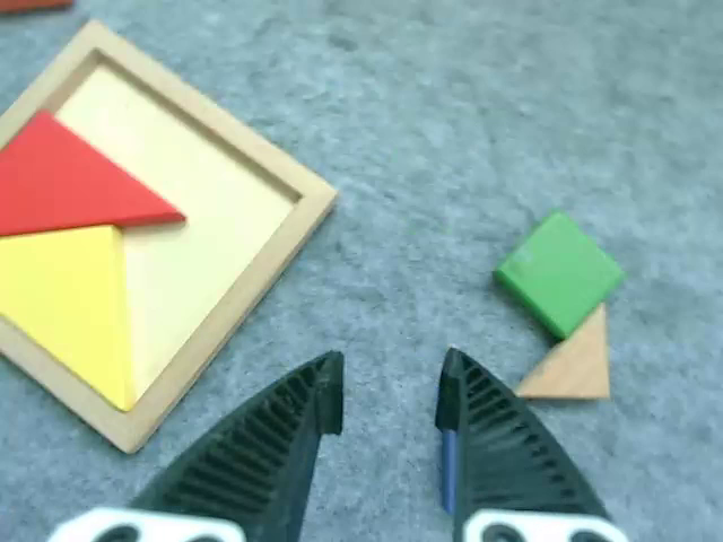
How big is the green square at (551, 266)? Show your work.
True size ≈ 3.5 cm
Endpoints: (525, 240), (594, 307)
Size in pixels = √((594 − 525)² + (307 − 240)²) = 96 px
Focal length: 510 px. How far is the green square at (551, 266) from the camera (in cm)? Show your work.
Depth = focal length × true size ÷ size in pixels = 510 × 3.5 ÷ 96 = 18.6 cm
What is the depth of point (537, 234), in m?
0.193
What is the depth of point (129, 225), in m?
0.194
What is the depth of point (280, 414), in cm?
10.3
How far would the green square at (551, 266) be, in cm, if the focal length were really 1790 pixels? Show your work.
Depth = focal length × true size ÷ size in pixels = 1790 × 3.5 ÷ 96 = 65.3 cm
